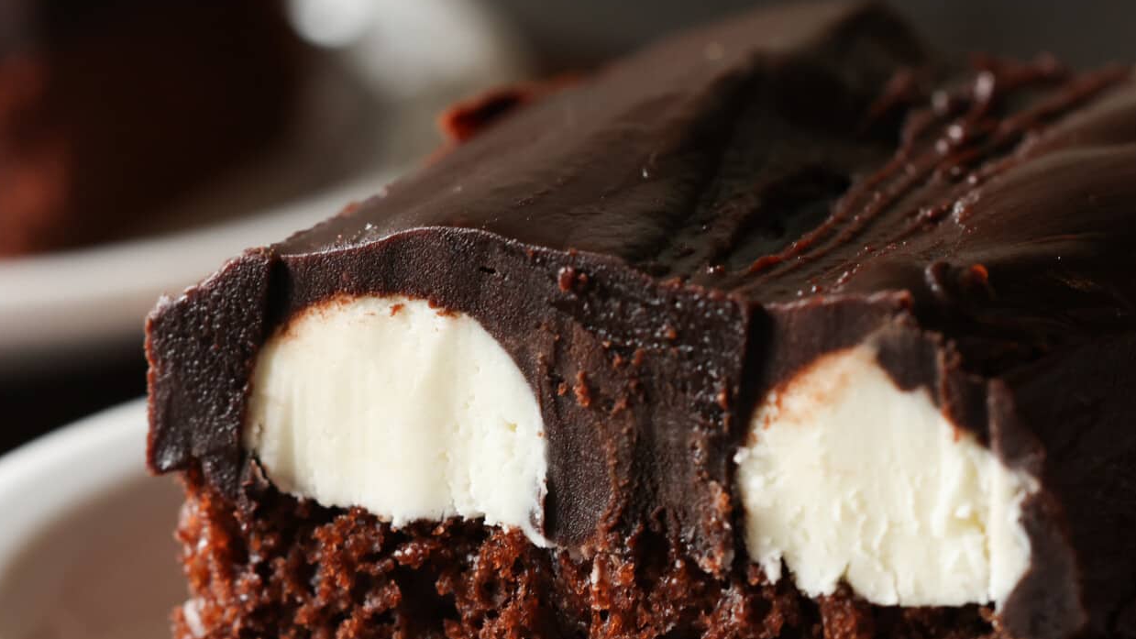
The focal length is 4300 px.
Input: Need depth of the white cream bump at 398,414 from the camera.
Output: about 29 cm
